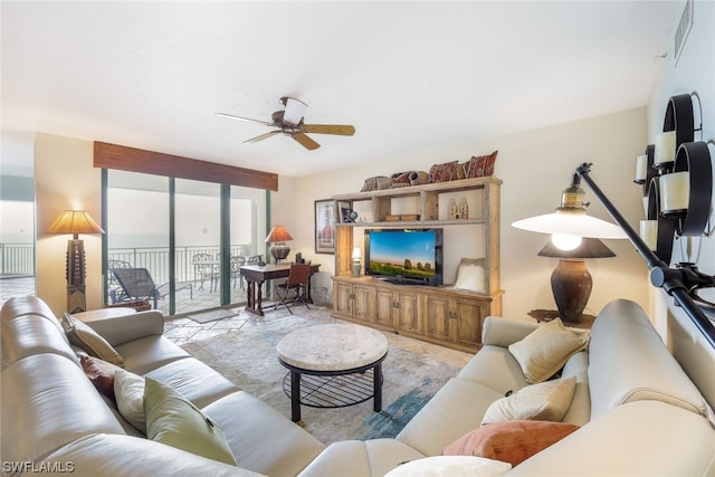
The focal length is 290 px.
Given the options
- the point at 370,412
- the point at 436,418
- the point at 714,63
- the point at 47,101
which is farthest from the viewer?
the point at 47,101

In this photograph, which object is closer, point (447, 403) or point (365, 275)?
point (447, 403)

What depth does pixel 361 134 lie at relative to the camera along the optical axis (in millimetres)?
3445

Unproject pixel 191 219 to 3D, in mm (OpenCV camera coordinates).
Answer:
(-2735, -313, 4789)

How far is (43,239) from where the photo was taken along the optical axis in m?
3.47

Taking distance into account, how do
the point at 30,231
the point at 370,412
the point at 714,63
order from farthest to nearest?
the point at 30,231, the point at 370,412, the point at 714,63

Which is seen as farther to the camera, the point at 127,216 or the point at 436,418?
the point at 127,216

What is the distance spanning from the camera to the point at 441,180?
3.68 m

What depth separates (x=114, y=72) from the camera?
2.11 metres

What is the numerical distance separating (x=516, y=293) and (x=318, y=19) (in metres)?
3.28

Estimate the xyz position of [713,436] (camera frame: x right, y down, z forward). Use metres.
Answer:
(0.82, 0.45, 0.67)

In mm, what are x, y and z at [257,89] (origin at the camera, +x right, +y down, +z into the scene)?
(-811, -1205, 2355)

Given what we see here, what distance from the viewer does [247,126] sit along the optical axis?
3178 mm

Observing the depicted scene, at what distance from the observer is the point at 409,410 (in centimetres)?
217

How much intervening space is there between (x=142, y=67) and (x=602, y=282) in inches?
172

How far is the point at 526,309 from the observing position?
330 centimetres

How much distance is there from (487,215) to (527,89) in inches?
49.8

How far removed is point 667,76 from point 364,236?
3371mm

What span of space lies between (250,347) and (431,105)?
3214mm

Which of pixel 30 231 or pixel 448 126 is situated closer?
pixel 448 126

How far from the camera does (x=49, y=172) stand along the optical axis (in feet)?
11.4

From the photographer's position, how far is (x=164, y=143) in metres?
3.80

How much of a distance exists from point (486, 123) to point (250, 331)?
12.6 feet
